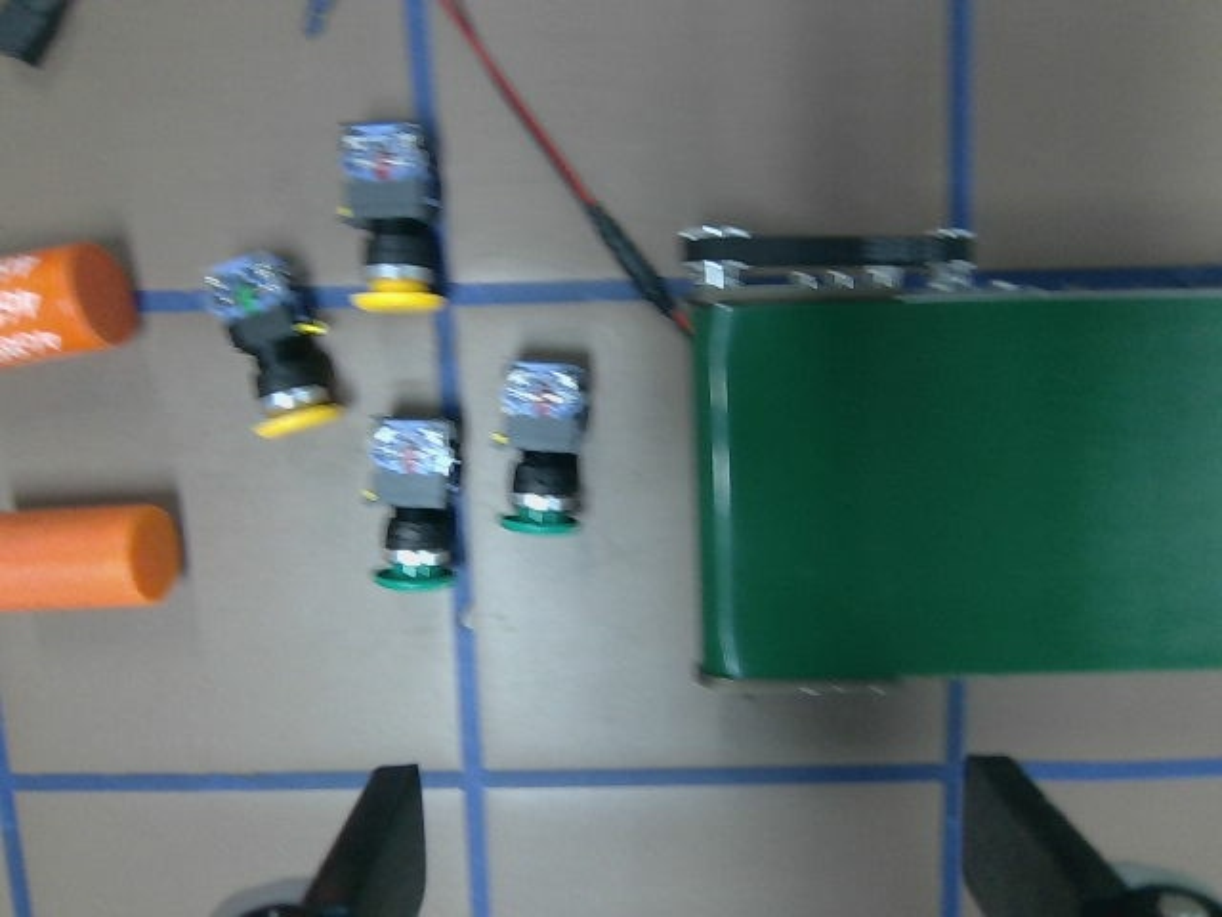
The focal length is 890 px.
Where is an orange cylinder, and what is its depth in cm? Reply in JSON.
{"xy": [83, 554], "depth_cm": 38.6}
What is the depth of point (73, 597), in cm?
39.3
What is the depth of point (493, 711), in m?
0.442
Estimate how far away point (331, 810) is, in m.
0.450
